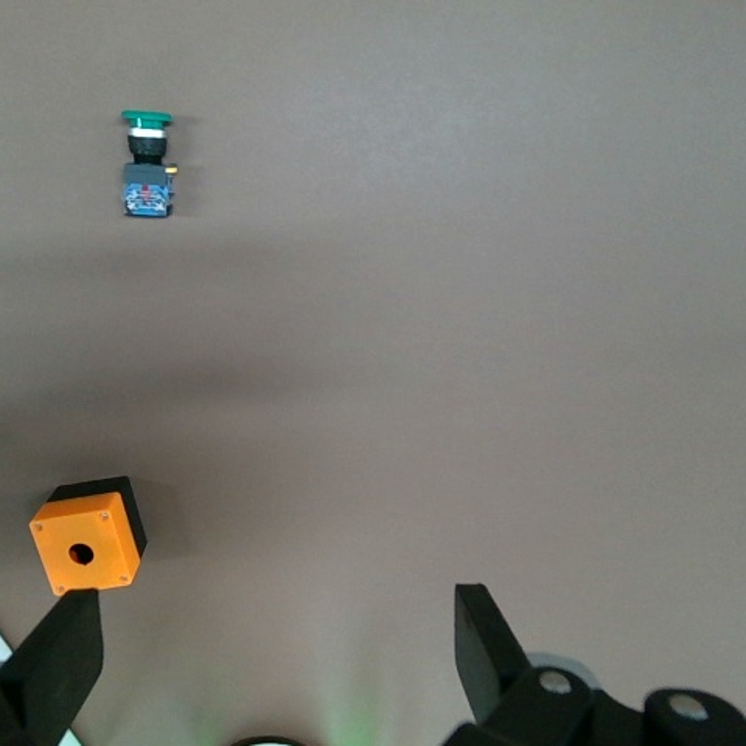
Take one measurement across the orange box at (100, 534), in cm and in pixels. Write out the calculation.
Actual span ≈ 9.3 cm
Edges: (36, 544), (142, 528)
Span in pixels = sqrt((142 - 36)^2 + (544 - 528)^2) = 107 px
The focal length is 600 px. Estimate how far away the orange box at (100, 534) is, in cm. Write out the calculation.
Depth = focal length * actual span / span in pixels = 600 * 9.3 / 107 = 52.1 cm
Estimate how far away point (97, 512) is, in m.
0.513
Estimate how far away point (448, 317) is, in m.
0.534
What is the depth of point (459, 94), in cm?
47.7
